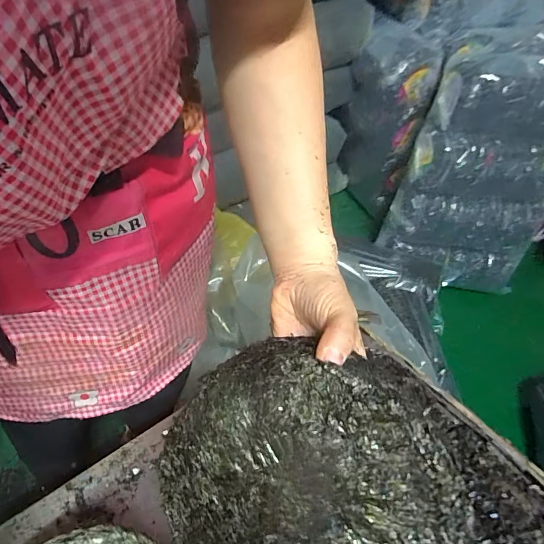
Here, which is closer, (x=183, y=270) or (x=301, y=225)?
(x=301, y=225)

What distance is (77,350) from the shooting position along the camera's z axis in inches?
17.56

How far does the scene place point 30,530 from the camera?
393 mm

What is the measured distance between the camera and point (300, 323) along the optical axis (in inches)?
14.00

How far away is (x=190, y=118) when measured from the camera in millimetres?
376

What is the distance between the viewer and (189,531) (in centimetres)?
28.2

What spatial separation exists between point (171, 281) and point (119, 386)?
0.558ft

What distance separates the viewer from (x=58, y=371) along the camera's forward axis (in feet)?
1.519

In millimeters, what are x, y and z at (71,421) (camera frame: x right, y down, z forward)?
(-387, 289, 705)

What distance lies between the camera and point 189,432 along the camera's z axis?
0.939 feet

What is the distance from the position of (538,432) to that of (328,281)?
1185 mm

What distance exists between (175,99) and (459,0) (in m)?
1.467

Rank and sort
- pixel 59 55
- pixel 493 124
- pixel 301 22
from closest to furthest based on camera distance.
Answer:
pixel 59 55
pixel 301 22
pixel 493 124

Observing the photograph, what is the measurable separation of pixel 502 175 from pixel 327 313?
1.311 meters

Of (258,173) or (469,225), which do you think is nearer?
(258,173)

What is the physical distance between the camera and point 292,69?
342 mm

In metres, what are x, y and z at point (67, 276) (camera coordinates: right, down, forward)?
(-0.200, 0.005, 0.369)

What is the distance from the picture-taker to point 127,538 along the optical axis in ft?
1.067

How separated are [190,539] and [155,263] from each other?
25.9 centimetres

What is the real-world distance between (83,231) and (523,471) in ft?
1.917

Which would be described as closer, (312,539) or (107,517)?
(312,539)

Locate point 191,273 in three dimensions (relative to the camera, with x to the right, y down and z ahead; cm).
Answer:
(-10.8, 0.4, 51.8)

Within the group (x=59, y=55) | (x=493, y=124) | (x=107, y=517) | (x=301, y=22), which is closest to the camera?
(x=59, y=55)
